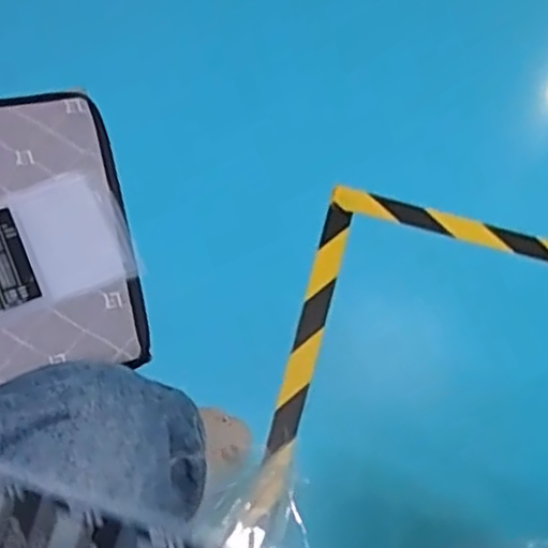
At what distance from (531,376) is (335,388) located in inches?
11.36

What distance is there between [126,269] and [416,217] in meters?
0.679

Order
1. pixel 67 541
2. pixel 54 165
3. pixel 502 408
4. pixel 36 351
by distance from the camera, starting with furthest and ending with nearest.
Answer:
pixel 502 408 → pixel 54 165 → pixel 36 351 → pixel 67 541

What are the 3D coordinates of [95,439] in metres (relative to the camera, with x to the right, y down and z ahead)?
(-0.101, 0.094, 0.425)

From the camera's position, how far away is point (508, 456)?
1131 mm

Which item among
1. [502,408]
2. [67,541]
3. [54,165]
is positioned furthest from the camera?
[502,408]

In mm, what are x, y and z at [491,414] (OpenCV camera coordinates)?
(310, 205, 1160)

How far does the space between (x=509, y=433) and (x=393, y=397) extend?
170 millimetres

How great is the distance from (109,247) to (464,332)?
70.0 cm

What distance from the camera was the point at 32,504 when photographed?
0.307 meters

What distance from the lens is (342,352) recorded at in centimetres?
115.1

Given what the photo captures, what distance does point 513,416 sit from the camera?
1.160 m

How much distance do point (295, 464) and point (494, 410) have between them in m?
0.321

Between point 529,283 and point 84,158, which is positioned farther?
point 529,283

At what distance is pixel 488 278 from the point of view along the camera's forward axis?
3.989 feet

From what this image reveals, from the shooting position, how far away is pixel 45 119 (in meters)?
0.691

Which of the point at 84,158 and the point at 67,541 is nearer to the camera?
the point at 67,541

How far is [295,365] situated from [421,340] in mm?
202

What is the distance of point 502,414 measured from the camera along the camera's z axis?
1.162 m

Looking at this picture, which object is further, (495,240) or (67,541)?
(495,240)

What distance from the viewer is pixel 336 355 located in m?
1.145

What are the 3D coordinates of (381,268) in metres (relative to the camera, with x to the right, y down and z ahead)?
(0.156, -0.005, 1.201)

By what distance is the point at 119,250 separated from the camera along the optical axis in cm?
65.3
